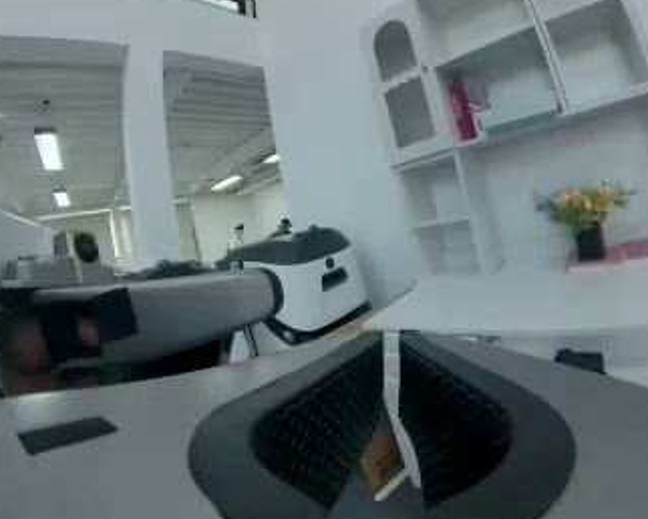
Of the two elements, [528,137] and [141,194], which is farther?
[141,194]

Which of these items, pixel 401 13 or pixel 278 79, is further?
pixel 278 79

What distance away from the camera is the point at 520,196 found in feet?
3.281

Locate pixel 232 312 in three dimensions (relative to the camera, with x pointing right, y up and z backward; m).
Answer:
(-0.040, -0.023, -0.138)

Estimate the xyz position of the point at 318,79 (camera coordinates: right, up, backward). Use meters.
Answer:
(-0.073, 1.050, -1.619)

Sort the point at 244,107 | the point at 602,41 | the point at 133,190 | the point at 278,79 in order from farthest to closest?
1. the point at 244,107
2. the point at 278,79
3. the point at 133,190
4. the point at 602,41

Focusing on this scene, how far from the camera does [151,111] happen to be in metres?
1.581

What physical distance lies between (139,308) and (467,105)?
1.129m

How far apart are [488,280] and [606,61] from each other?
3.062 ft

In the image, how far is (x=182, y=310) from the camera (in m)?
0.128

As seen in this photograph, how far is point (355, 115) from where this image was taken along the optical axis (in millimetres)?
1492

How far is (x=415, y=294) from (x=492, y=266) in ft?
1.005

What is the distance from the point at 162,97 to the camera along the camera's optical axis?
1.611 metres

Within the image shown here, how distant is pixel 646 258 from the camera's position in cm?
59.6

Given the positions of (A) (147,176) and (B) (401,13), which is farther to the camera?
(A) (147,176)

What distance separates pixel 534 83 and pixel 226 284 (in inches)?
49.28

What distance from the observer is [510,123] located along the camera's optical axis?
2.393 ft

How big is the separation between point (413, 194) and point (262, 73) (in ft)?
5.561

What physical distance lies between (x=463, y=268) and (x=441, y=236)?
175 millimetres

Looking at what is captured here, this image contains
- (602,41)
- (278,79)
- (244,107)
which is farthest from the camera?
(244,107)

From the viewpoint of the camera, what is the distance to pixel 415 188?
1.196 meters

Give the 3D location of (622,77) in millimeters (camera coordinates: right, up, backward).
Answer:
(1006, 578, -586)

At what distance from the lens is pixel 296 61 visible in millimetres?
1727
